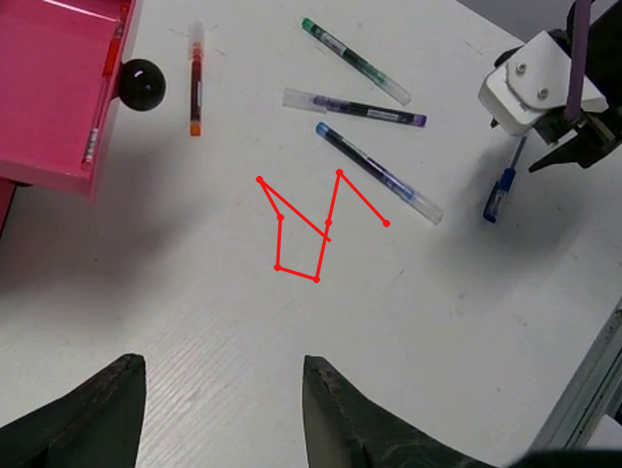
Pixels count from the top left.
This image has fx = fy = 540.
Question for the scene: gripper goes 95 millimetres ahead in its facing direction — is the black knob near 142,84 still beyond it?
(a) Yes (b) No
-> (a)
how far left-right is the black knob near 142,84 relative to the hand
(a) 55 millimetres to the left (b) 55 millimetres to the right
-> (a)
